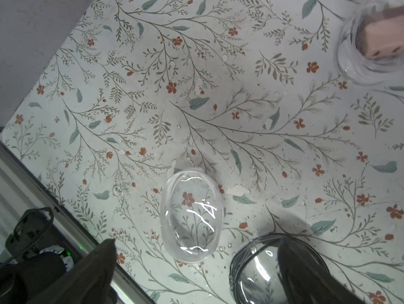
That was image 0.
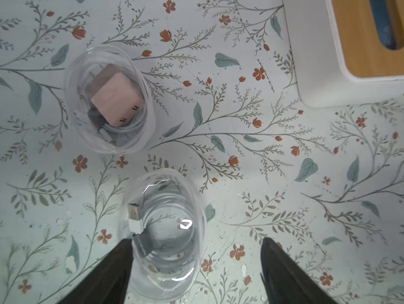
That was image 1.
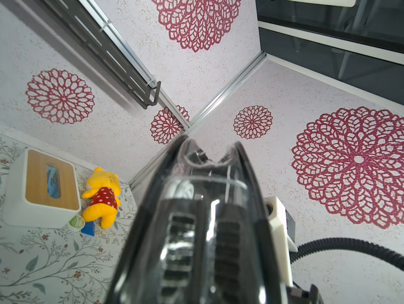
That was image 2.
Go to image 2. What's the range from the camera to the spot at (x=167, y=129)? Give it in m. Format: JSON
{"estimate_m": 0.830}
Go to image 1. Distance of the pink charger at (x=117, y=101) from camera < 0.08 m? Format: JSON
{"estimate": false}
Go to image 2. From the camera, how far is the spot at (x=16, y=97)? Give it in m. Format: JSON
{"estimate_m": 0.470}
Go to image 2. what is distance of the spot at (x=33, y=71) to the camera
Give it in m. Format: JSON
{"estimate_m": 0.461}
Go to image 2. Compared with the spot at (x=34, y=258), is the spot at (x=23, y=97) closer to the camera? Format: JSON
{"estimate": false}
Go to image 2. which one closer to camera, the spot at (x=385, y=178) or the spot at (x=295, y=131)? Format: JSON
{"estimate": "spot at (x=385, y=178)"}
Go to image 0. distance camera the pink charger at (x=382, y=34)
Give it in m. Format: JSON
{"estimate_m": 0.203}
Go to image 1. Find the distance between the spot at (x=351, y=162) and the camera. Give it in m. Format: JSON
{"estimate_m": 0.201}
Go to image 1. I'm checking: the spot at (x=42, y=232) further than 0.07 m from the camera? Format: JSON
{"estimate": true}
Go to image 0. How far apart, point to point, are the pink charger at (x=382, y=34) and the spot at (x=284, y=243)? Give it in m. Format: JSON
{"estimate_m": 0.270}
